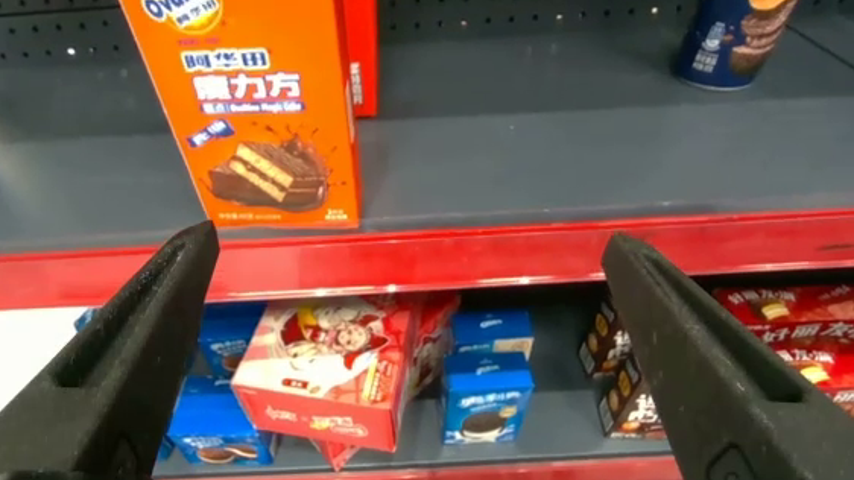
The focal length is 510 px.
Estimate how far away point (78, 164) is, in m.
0.391
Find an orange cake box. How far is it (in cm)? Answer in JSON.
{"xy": [243, 52], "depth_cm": 24.3}
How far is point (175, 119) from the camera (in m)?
0.274
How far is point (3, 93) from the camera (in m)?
0.481
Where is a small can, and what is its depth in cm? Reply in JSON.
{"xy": [740, 17], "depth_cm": 38.7}
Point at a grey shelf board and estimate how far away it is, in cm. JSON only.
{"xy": [541, 128], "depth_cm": 39.3}
